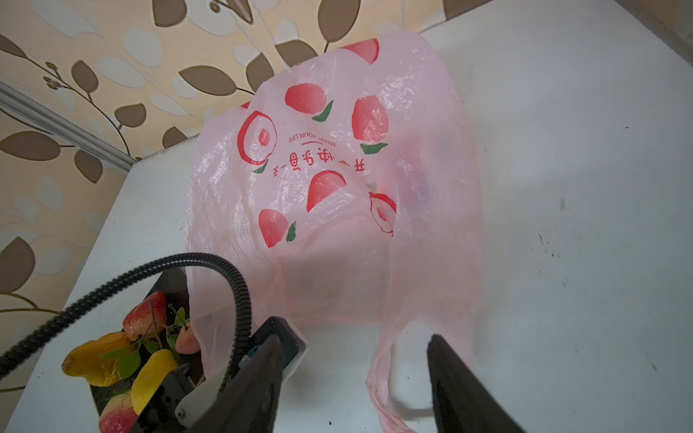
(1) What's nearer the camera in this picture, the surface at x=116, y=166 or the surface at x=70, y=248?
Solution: The surface at x=70, y=248.
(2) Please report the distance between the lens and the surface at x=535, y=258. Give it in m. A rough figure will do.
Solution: 0.24 m.
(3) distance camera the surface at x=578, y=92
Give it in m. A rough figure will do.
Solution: 0.30 m.
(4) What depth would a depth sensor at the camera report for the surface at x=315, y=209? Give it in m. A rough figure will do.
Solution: 0.30 m.
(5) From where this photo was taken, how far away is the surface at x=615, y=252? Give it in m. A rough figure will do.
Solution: 0.22 m.
